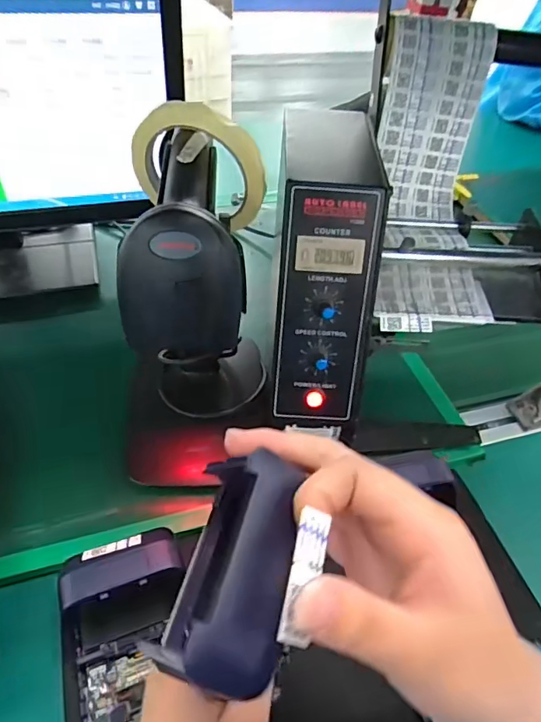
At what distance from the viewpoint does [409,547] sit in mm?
163

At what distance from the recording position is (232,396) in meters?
0.450

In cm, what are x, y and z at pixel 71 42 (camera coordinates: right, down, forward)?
(-16.9, -27.0, 42.0)

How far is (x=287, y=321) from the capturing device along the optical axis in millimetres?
370

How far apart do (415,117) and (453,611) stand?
375mm

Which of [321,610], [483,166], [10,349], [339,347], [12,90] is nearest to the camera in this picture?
[321,610]

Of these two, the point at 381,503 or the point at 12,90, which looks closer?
the point at 381,503

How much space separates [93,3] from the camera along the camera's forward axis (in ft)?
1.321

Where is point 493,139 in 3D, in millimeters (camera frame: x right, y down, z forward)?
(532, -531, 1186)

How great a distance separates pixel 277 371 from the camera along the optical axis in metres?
0.386

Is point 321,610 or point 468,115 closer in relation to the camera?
point 321,610

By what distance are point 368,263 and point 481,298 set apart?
0.102m

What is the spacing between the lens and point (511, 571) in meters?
0.394

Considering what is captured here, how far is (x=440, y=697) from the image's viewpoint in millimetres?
154

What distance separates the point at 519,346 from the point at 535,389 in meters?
0.131

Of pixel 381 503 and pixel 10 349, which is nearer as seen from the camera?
pixel 381 503

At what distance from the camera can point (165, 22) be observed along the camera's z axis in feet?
1.385

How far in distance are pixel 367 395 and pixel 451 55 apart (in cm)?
30.8

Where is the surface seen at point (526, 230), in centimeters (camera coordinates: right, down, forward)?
(21.9, -11.1, 42.4)

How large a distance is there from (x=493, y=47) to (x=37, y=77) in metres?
0.379

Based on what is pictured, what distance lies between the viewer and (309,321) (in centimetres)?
37.1

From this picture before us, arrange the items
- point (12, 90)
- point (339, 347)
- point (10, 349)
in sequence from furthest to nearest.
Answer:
point (10, 349), point (12, 90), point (339, 347)

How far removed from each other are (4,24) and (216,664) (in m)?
0.481
